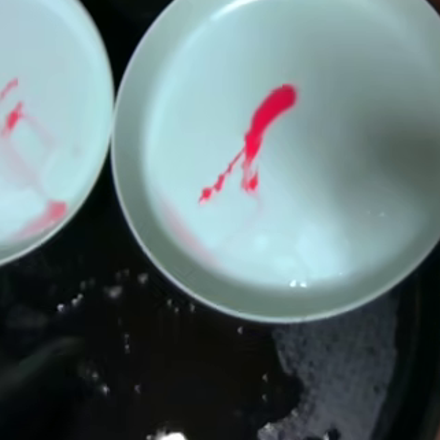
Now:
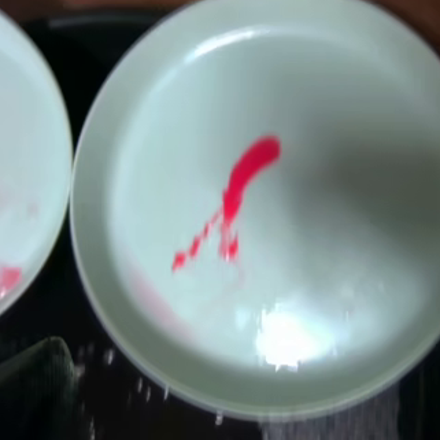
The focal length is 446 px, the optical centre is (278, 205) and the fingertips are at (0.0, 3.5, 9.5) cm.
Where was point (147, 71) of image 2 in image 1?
[180, 27]
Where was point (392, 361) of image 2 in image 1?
[389, 278]
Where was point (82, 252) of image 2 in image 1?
[122, 187]
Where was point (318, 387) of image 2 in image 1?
[325, 299]
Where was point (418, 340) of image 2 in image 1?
[412, 260]
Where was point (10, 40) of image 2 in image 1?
[59, 0]
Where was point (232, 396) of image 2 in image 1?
[251, 307]
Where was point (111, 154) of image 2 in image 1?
[148, 100]
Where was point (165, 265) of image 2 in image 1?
[193, 198]
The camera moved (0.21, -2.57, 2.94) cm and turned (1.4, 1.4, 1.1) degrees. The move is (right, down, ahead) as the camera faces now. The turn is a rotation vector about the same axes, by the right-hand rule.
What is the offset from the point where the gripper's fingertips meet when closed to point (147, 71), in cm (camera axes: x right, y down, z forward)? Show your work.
In image 1: (180, 27)
Lens distortion: small
Corrected for the turn = (180, 27) rotated by (-1.4, -1.4, -1.1) degrees = (166, 41)
Disparity in y = 41 - 71 = -30 px
Pixels from centre = 41 - 205 = -164 px
Depth = (focal length * move down - pixels from centre * move ahead) / disparity = (446 * (-2.57) - (-164) * 2.94) / (-30) = (-1146.22 - (-482.16)) / (-30) = -664.06 / (-30) = 22.1 cm
Right of the camera = (x - centre x) * depth / focal length = (147 - 278) * 22.1 / 446 = -6.5 cm
Down from the camera = (y - centre y) * depth / focal length = (71 - 205) * 22.1 / 446 = -6.6 cm
Offset = (right, down, depth) - fingertips = (-6.5, -6.6, 22.1) - (0.0, 3.5, 9.5) = (-6.5, -10.1, 12.6) cm
Between the fingers? no
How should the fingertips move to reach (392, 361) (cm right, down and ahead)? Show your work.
In image 1: (389, 278)
Lens distortion: small
Corrected for the turn = (389, 278) rotated by (-1.4, -1.4, -1.1) degrees = (379, 287)
Disparity in y = 287 - 361 = -74 px
Pixels from centre = 287 - 205 = 82 px
Depth = (focal length * move down - pixels from centre * move ahead) / disparity = (446 * (-2.57) - 82 * 2.94) / (-74) = (-1146.22 - 241.08) / (-74) = -1387.3 / (-74) = 18.7 cm
Right of the camera = (x - centre x) * depth / focal length = (392 - 278) * 18.7 / 446 = 4.8 cm
Down from the camera = (y - centre y) * depth / focal length = (361 - 205) * 18.7 / 446 = 6.5 cm
Offset = (right, down, depth) - fingertips = (4.8, 6.5, 18.7) - (0.0, 3.5, 9.5) = (4.8, 3.0, 9.2) cm
Between the fingers? no
